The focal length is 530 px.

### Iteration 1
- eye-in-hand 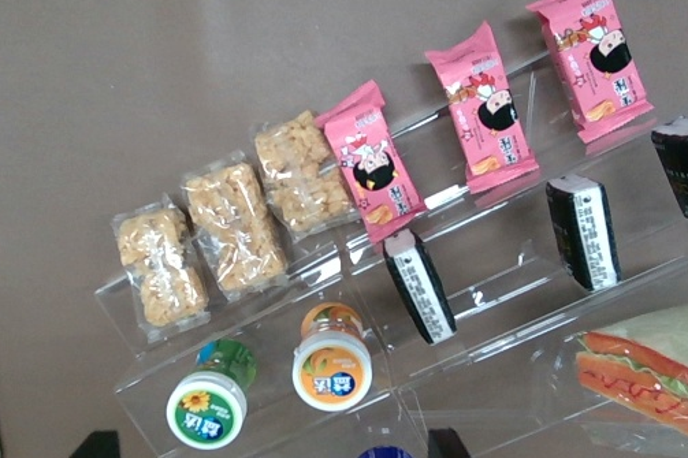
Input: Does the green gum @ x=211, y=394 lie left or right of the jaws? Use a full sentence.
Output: Relative to the end effector, the green gum @ x=211, y=394 falls on the left.
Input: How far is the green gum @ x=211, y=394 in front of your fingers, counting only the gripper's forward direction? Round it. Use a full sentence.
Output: Looking down the gripper's axis, the fingertips are behind the green gum @ x=211, y=394 by 0.21 m.

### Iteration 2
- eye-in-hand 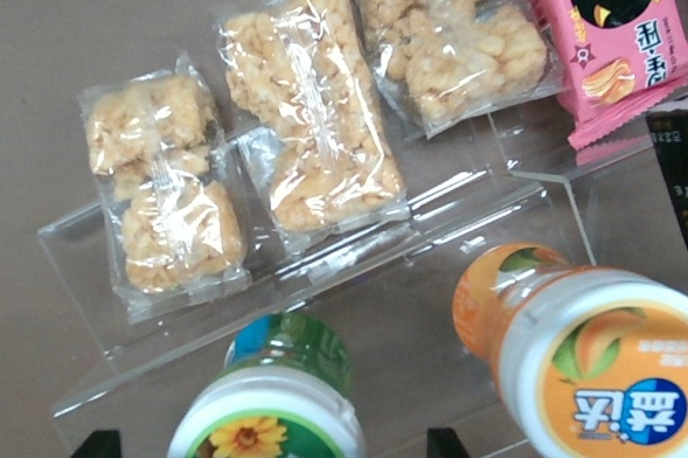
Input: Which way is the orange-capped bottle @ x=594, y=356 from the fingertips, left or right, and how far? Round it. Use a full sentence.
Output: The side-to-side move that centers the gripper on the orange-capped bottle @ x=594, y=356 is 0.08 m to the right.
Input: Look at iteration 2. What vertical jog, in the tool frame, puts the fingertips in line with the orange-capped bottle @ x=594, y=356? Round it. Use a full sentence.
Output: To line the gripper up with the orange-capped bottle @ x=594, y=356 in its own frame, it must move 0.03 m up.
